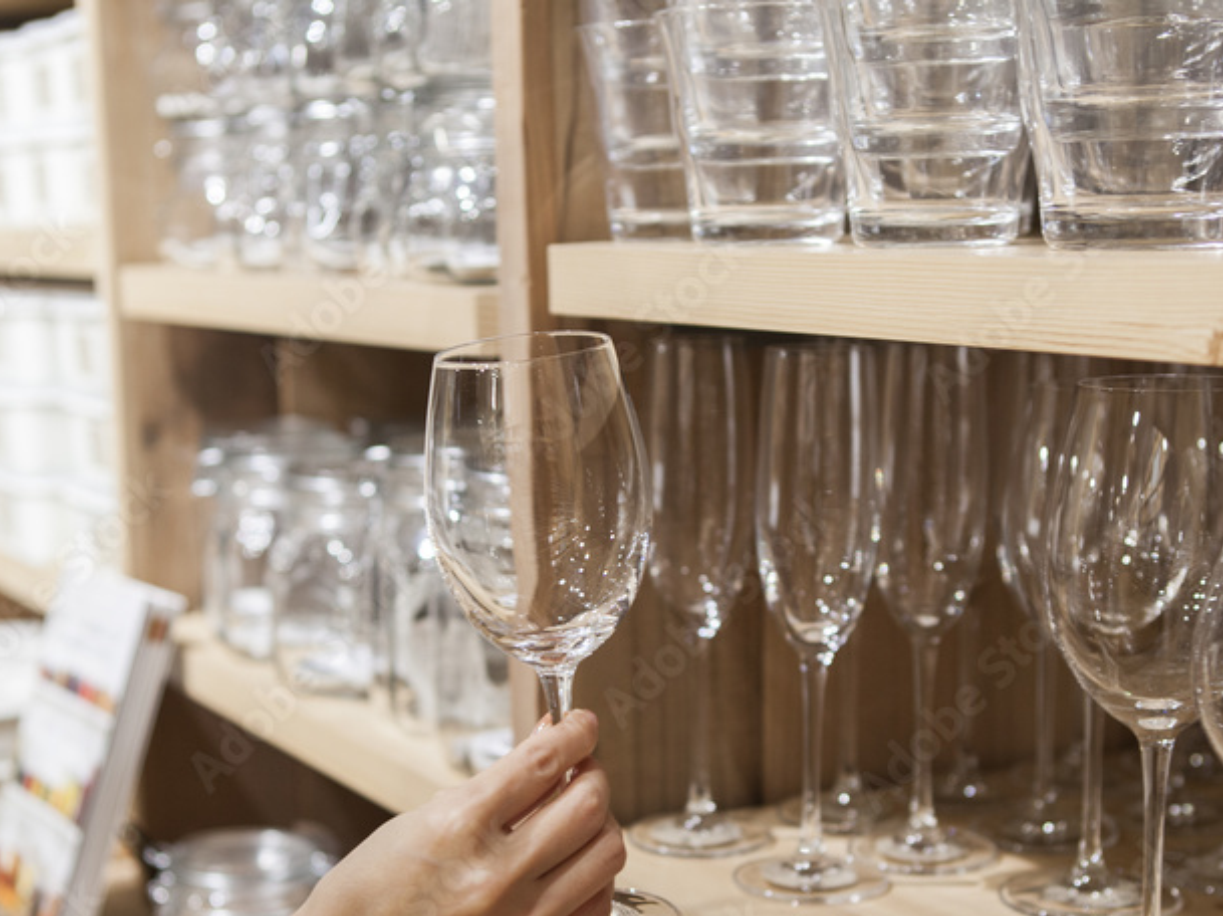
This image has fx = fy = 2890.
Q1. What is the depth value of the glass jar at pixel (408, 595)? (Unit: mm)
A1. roughly 1317 millimetres

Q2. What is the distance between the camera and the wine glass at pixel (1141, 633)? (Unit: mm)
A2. roughly 937 millimetres

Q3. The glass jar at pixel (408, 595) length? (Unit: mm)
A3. roughly 123 millimetres

